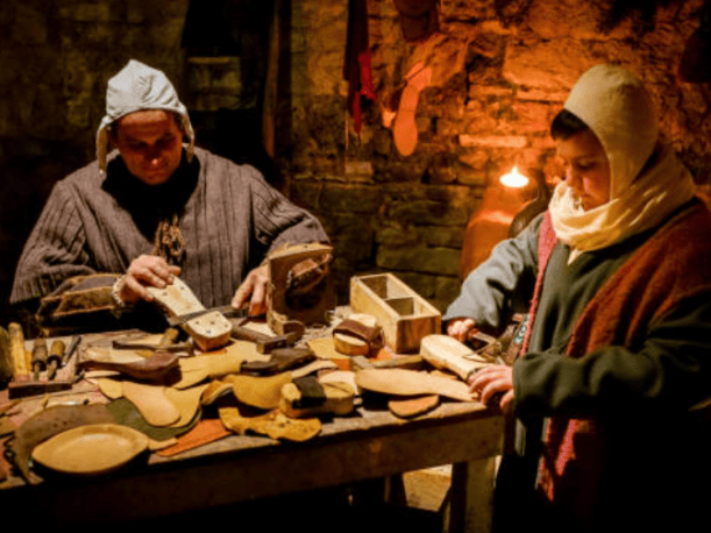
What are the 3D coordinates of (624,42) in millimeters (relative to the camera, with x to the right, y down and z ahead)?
(1658, -1380, 4017)

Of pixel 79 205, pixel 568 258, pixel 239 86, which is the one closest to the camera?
pixel 568 258

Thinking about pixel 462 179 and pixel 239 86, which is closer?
pixel 462 179

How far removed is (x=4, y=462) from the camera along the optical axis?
1.69m

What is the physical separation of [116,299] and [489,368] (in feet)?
4.67

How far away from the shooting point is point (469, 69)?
4245 mm

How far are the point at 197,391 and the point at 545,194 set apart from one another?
109 inches

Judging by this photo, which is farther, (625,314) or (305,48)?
(305,48)

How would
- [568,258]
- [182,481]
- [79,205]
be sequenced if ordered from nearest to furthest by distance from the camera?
[182,481] < [568,258] < [79,205]

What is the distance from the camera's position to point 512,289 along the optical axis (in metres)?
2.49

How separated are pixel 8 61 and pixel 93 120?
2.93ft

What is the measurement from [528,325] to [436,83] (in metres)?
2.44

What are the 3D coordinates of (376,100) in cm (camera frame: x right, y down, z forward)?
(14, -113, 446)

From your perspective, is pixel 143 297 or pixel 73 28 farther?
pixel 73 28

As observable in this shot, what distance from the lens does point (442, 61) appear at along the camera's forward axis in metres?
4.24

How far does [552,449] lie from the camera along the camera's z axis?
2.08m

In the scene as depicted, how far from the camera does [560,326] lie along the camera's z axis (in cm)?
209

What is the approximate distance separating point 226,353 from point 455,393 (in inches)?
33.0

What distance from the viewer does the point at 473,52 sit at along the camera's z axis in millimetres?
4211

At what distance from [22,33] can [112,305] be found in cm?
473

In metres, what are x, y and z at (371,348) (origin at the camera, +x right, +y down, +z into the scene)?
(0.06, 0.29, 2.31)

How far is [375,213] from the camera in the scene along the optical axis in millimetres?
4726

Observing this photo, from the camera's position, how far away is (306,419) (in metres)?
1.90
